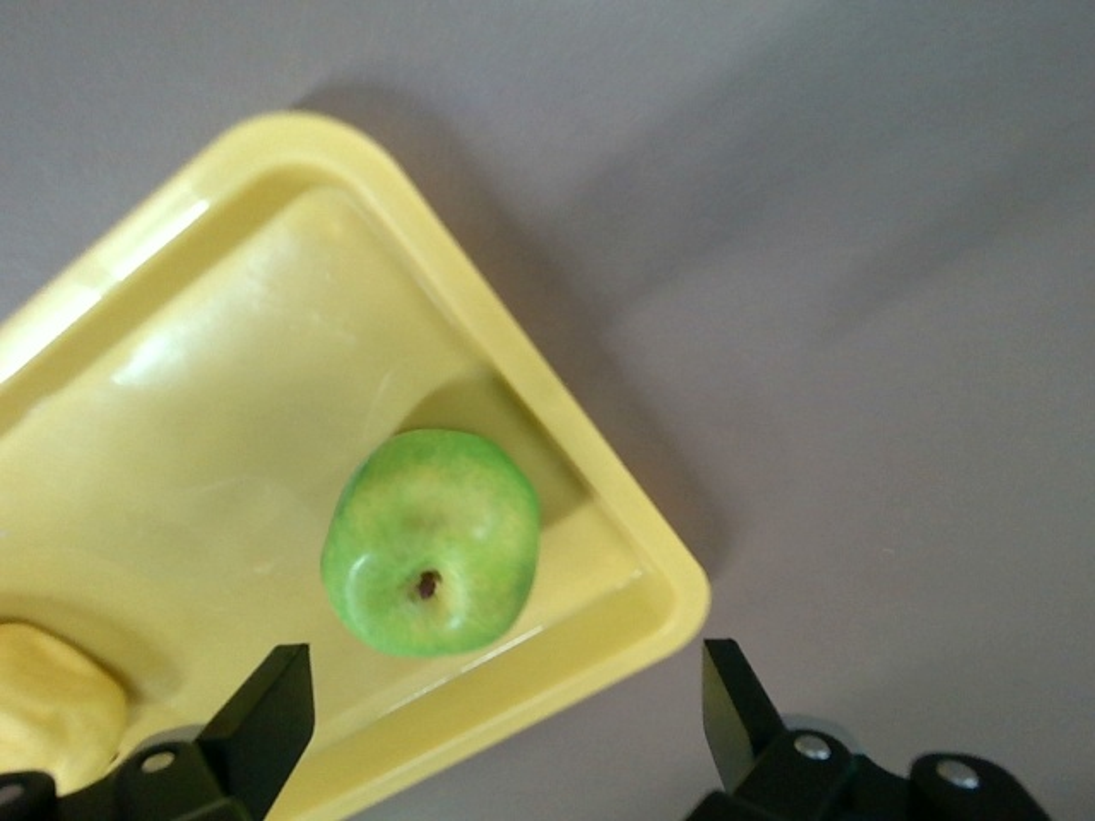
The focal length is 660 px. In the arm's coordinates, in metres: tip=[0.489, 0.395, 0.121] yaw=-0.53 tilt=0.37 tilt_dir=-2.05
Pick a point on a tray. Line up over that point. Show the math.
Tray: at (206, 394)
Where the gripper would land: (512, 488)
Offset right in the picture ≈ -0.120 m
Offset up in the picture ≈ 0.018 m
Picture right, in the arm's axes = (cos(yaw), sin(yaw)) = (cos(-0.53), sin(-0.53)) = (0.863, -0.506)
Picture up, in the arm's axes = (-sin(yaw), cos(yaw)) = (0.506, 0.863)
Move = offset right × picture right + offset up × picture up = -0.120 × (0.863, -0.506) + 0.018 × (0.506, 0.863) = (-0.094, 0.076) m
Target = tip + move = (0.489, 0.395) + (-0.094, 0.076) = (0.395, 0.471) m
Length of the move = √((-0.094)² + 0.076²) = 0.121 m
Already lined up (within 0.02 m)? 0.121 ≥ 0.02, so no
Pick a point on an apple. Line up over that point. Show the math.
Apple: at (432, 543)
Where the gripper would land: (512, 488)
Offset right in the picture ≈ -0.026 m
Offset up in the picture ≈ -0.008 m
Picture right, in the arm's axes = (cos(yaw), sin(yaw)) = (cos(-0.53), sin(-0.53)) = (0.863, -0.506)
Picture up, in the arm's axes = (-sin(yaw), cos(yaw)) = (0.506, 0.863)
Move = offset right × picture right + offset up × picture up = -0.026 × (0.863, -0.506) + (-0.008) × (0.506, 0.863) = (-0.026, 0.006) m
Target = tip + move = (0.489, 0.395) + (-0.026, 0.006) = (0.463, 0.401) m
Length of the move = √((-0.026)² + 0.006²) = 0.027 m
Already lined up (within 0.02 m)? 0.027 ≥ 0.02, so no
